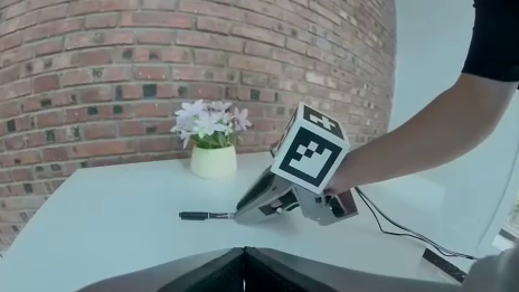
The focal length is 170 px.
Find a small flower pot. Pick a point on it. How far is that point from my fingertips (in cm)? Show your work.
Where the fingertips would meet: pixel (255, 240), depth ≈ 11.0 cm
Small flower pot: pixel (208, 163), depth ≈ 42.3 cm
Ahead = object depth − fingertip depth = 42.3 − 11.0 = 31.3 cm
Right of the fingertips ≈ -9.8 cm
Down from the fingertips ≈ -5.1 cm
Straight-line distance = √(ahead² + right² + down²) = √(31.3² + (-9.8)² + (-5.1)²) = 33.2 cm
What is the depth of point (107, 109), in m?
0.443
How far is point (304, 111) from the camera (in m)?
0.182
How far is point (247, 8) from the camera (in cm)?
50.7
